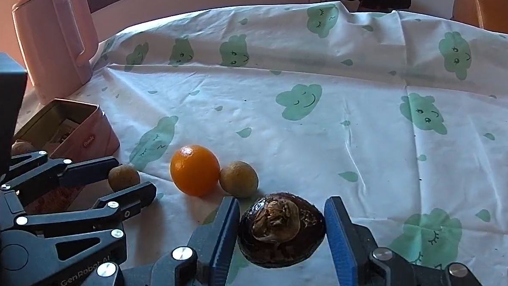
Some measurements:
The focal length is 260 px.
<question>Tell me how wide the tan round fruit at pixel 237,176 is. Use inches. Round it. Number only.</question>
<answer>1</answer>
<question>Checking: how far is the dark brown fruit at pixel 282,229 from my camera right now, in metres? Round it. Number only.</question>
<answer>0.11</answer>
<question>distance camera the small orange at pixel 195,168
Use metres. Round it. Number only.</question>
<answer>0.17</answer>
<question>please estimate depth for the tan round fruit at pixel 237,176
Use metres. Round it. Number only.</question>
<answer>0.17</answer>
